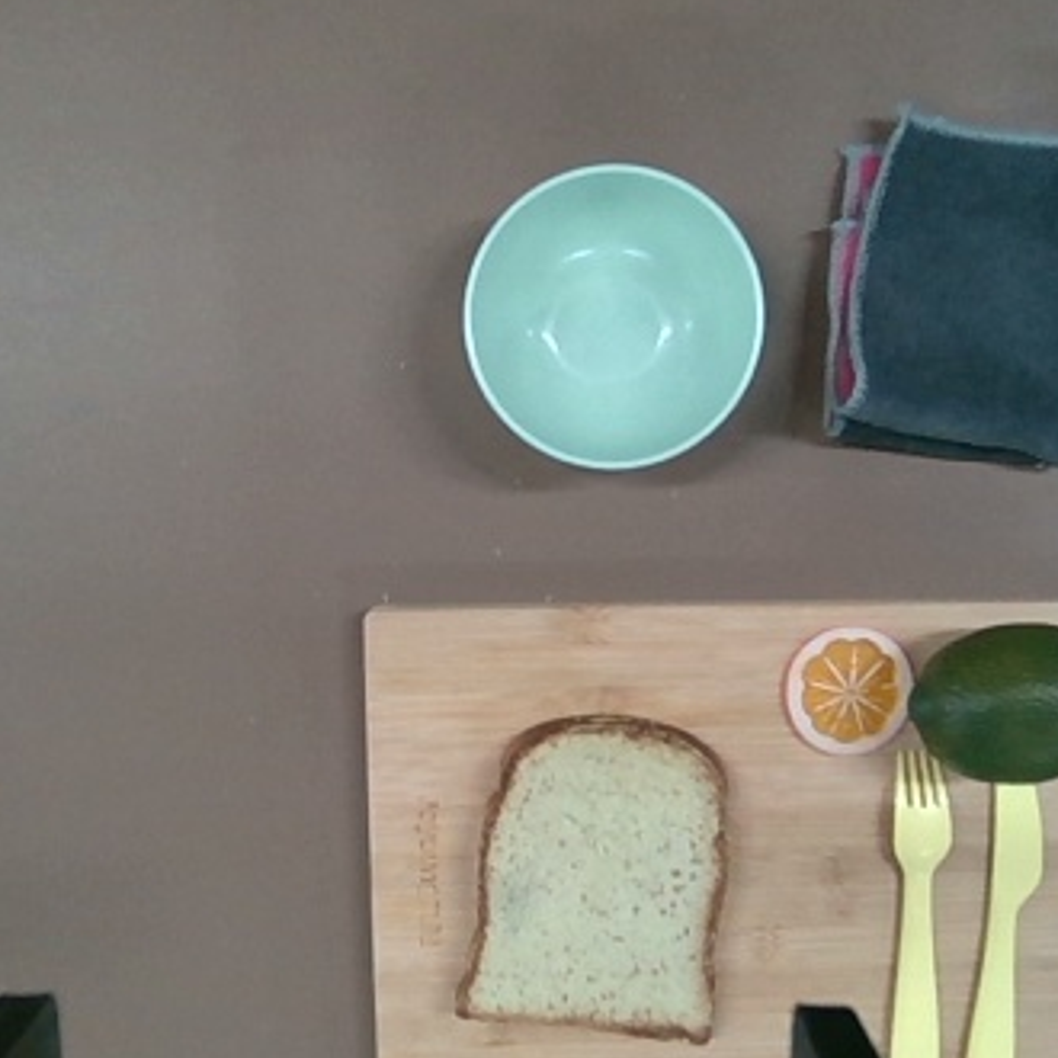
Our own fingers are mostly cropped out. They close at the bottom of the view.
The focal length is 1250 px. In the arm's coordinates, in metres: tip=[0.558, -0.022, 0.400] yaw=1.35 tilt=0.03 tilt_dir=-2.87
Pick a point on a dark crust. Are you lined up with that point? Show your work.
Dark crust: pixel (543, 735)
Where the gripper would land: (497, 638)
Gap right in the image: about 0.020 m
Gap up in the image: about -0.042 m
Image right, in the arm's axes = (cos(yaw), sin(yaw)) = (cos(1.35), sin(1.35)) = (0.219, 0.976)
Image up, in the arm's axes = (-sin(yaw), cos(yaw)) = (-0.976, 0.219)
Move = gap right * image right + gap up * image up = 0.020 * (0.219, 0.976) + (-0.042) * (-0.976, 0.219) = (0.045, 0.010) m
New position = tip + move = (0.558, -0.022) + (0.045, 0.010) = (0.603, -0.012) m
Length of the move = sqrt(0.045^2 + 0.010^2) = 0.046 m
Lined up (within 0.02 m)? 0.046 >= 0.02, so no
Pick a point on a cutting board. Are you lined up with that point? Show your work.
Cutting board: pixel (456, 674)
Where the gripper would land: (497, 638)
Gap right in the image: about -0.019 m
Gap up in the image: about -0.016 m
Image right, in the arm's axes = (cos(yaw), sin(yaw)) = (cos(1.35), sin(1.35)) = (0.219, 0.976)
Image up, in the arm's axes = (-sin(yaw), cos(yaw)) = (-0.976, 0.219)
Move = gap right * image right + gap up * image up = -0.019 * (0.219, 0.976) + (-0.016) * (-0.976, 0.219) = (0.011, -0.022) m
New position = tip + move = (0.558, -0.022) + (0.011, -0.022) = (0.569, -0.044) m
Length of the move = sqrt(0.011^2 + (-0.022)^2) = 0.025 m
Lined up (within 0.02 m)? 0.025 >= 0.02, so no
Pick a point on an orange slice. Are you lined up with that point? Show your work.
Orange slice: pixel (848, 674)
Where the gripper would land: (497, 638)
Gap right in the image: about 0.155 m
Gap up in the image: about -0.018 m
Image right, in the arm's axes = (cos(yaw), sin(yaw)) = (cos(1.35), sin(1.35)) = (0.219, 0.976)
Image up, in the arm's axes = (-sin(yaw), cos(yaw)) = (-0.976, 0.219)
Move = gap right * image right + gap up * image up = 0.155 * (0.219, 0.976) + (-0.018) * (-0.976, 0.219) = (0.052, 0.147) m
New position = tip + move = (0.558, -0.022) + (0.052, 0.147) = (0.610, 0.125) m
Length of the move = sqrt(0.052^2 + 0.147^2) = 0.156 m
Lined up (within 0.02 m)? 0.156 >= 0.02, so no
